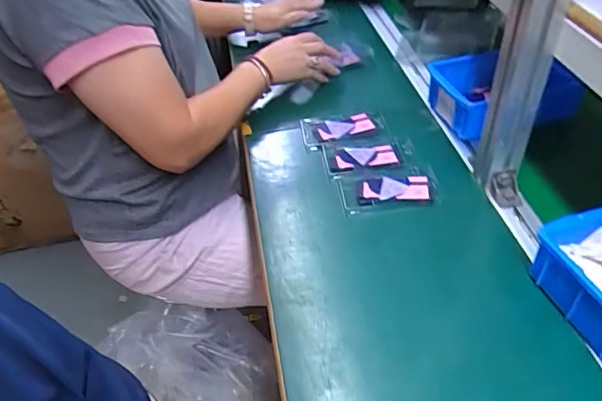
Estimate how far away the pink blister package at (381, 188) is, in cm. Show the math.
Edges: (341, 196), (433, 184)
Real size ≈ 12.3 cm
Size in the image = sqrt((433 - 341)^2 + (196 - 184)^2) = 93 px
Focal length ≈ 500 px
Distance = focal length * real size / size in the image = 500 * 12.3 / 93 = 66.1 cm
